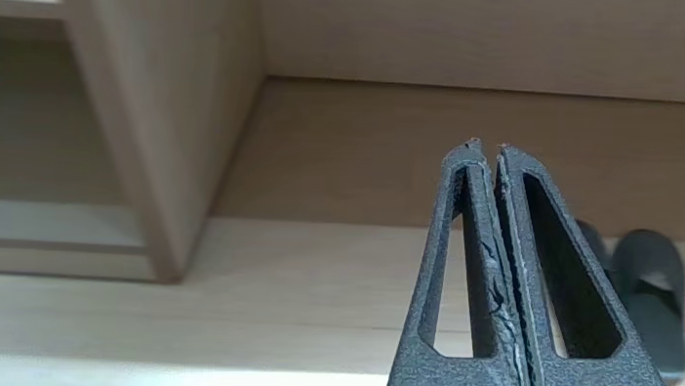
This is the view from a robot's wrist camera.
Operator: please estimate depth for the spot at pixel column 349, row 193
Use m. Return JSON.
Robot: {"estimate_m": 1.061}
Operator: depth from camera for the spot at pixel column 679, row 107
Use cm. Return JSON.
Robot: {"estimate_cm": 117.4}
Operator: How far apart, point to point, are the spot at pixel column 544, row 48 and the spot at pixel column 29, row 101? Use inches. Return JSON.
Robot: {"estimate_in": 35.9}
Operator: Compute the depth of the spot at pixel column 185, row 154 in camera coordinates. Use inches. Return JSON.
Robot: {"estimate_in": 36.1}
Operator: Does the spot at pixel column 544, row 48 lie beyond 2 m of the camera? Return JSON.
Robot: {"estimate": false}
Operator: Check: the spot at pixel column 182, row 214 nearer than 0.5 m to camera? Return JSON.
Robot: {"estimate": false}
